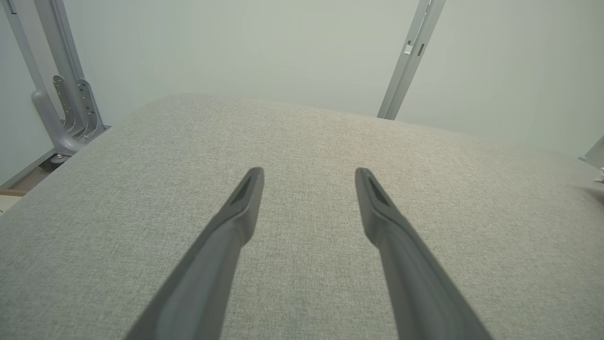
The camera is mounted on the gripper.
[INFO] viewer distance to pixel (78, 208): 205mm
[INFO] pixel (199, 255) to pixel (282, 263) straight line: 143mm
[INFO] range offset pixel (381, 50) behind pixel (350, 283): 504mm
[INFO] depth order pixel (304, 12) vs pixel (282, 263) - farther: pixel (304, 12)
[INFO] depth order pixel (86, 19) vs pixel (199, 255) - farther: pixel (86, 19)
